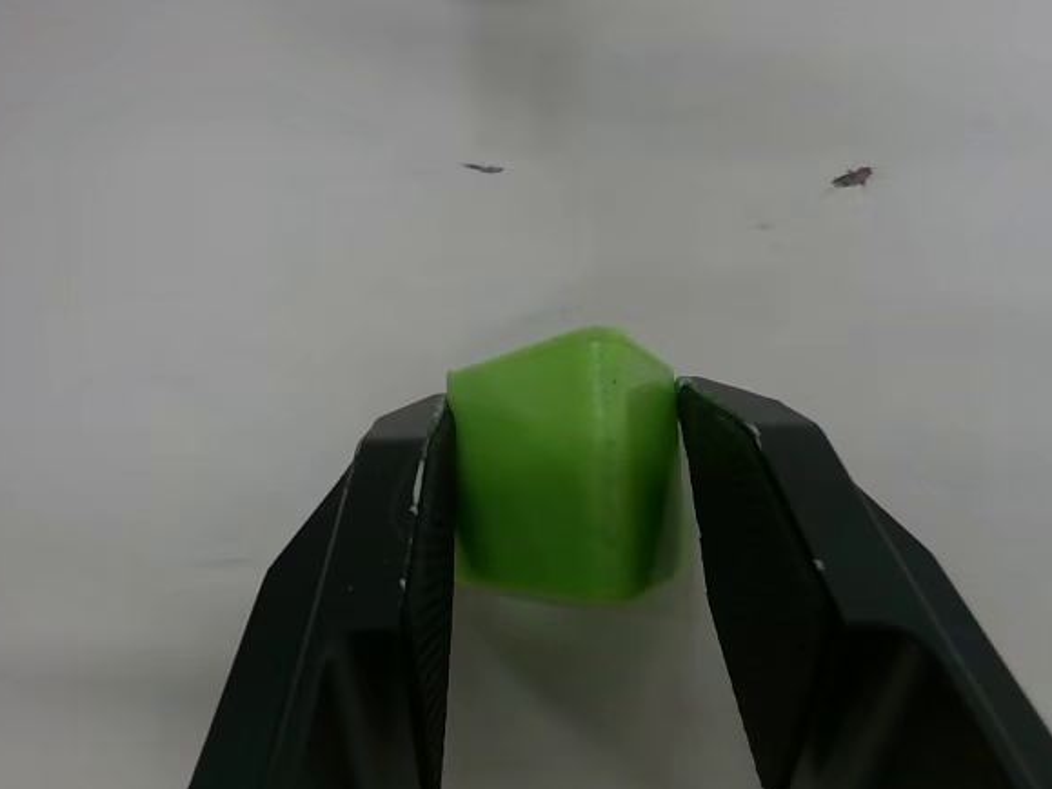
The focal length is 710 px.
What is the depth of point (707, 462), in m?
0.086
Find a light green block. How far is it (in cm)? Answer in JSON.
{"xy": [565, 422], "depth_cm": 8.4}
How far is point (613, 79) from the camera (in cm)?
12.6
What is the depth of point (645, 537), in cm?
8.5
